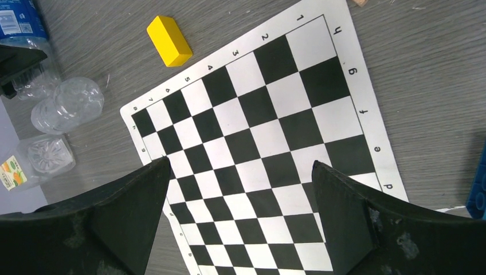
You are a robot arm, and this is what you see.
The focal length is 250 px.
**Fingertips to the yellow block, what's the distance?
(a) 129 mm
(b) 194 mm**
(b)

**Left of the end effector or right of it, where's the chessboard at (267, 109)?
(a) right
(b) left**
(a)

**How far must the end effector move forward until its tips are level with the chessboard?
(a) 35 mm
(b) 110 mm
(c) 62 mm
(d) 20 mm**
(b)

